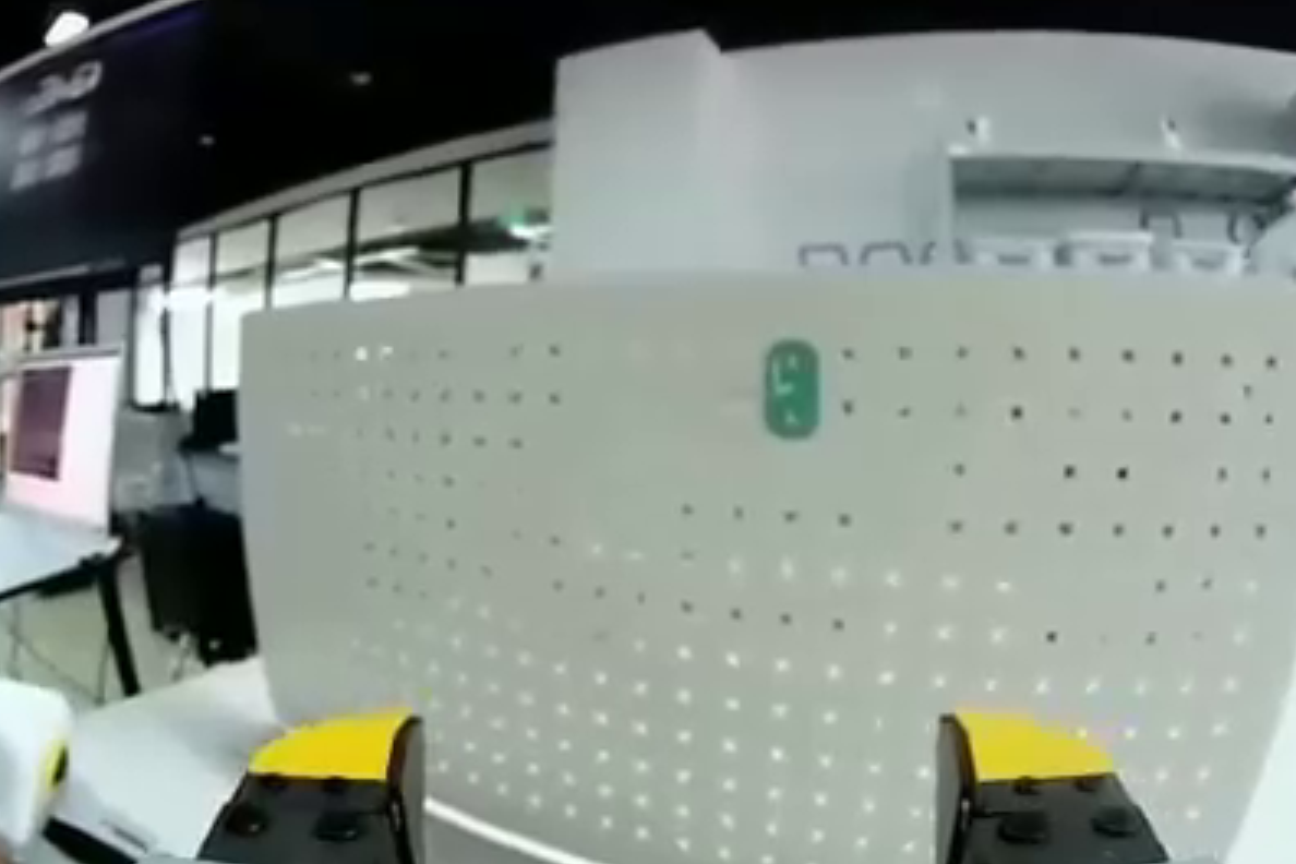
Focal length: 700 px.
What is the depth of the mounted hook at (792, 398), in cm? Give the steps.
Real span ≈ 4.5 cm
Opposite edges: (792, 342), (792, 440)
Apparent span = 440 - 342 = 98 px
Depth = focal length * real span / apparent span = 700 * 4.5 / 98 = 32.1 cm
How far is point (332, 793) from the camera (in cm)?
7.4
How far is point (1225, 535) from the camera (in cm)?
24.0
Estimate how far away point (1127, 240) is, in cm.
175.4
